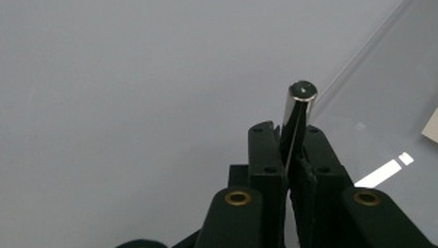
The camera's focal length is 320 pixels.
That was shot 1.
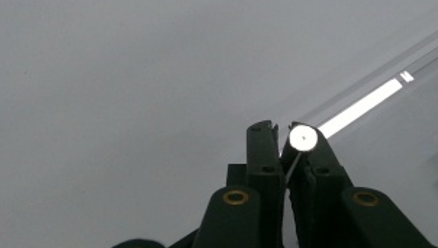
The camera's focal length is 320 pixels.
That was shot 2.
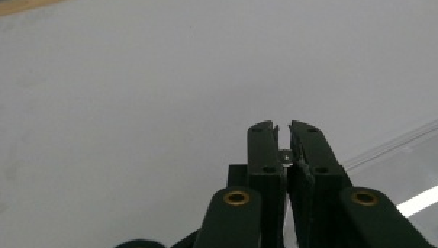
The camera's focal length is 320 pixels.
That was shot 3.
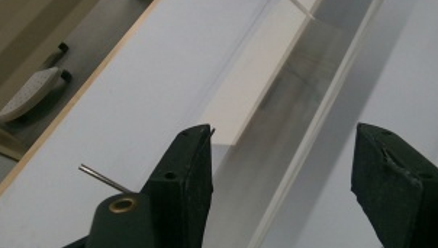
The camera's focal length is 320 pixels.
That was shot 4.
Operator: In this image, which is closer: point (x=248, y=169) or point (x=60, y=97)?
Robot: point (x=248, y=169)
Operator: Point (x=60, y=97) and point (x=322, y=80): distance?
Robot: 178.7 centimetres
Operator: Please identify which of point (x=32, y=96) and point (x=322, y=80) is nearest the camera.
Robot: point (x=322, y=80)
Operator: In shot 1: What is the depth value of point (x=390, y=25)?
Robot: 18.7 centimetres
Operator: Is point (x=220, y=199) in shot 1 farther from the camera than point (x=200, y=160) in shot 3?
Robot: no
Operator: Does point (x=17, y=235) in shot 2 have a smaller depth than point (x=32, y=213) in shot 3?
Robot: yes
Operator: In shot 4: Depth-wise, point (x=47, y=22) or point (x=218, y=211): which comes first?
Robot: point (x=218, y=211)
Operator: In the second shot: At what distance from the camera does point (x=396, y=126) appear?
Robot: 14.2 centimetres
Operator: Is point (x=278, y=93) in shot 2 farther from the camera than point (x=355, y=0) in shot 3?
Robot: no
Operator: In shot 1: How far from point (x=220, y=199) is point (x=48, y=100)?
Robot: 13.1 centimetres
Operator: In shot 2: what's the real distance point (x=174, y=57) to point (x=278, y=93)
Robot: 5.7 centimetres
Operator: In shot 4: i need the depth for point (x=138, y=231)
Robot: 6.2 centimetres
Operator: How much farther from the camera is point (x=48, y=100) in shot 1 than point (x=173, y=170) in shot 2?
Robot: 2.5 centimetres
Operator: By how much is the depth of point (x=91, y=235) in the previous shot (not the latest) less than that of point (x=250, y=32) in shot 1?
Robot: 3.9 centimetres
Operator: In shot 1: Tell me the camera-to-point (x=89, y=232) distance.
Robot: 12.5 centimetres
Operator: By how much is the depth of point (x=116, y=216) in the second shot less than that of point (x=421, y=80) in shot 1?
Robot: 2.2 centimetres
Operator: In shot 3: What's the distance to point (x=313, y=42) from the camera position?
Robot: 21.8 centimetres
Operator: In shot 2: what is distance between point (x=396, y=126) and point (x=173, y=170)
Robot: 10.7 centimetres
